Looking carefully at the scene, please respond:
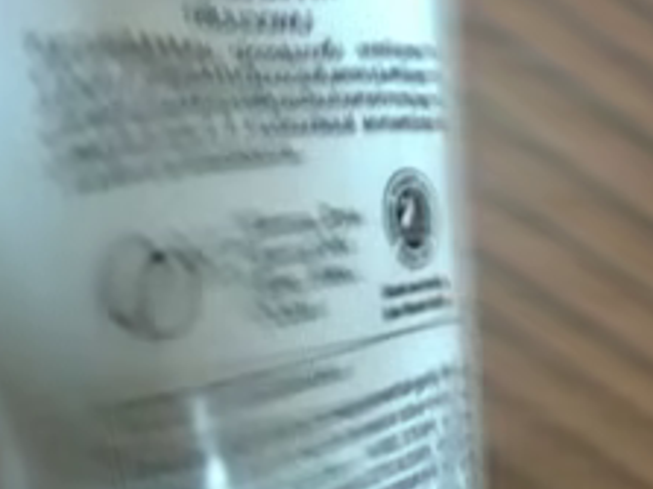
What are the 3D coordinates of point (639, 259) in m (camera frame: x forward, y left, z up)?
(0.126, -0.041, -0.002)

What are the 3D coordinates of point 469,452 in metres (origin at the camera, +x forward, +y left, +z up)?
(0.121, -0.018, -0.027)

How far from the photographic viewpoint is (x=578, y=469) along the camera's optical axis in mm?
126

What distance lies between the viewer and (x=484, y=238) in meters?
0.12

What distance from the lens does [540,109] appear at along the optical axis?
0.12 meters

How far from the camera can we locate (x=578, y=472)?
126 mm

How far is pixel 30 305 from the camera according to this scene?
4.11 inches

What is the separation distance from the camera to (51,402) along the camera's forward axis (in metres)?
0.10

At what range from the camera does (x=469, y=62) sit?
4.70 inches

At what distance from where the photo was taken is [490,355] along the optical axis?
4.80 inches

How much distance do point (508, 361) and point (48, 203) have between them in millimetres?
60

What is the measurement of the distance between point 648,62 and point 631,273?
0.03 m

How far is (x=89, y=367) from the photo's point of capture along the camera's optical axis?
105 mm

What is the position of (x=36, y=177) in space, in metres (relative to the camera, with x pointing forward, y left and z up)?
(0.104, 0.032, 0.007)
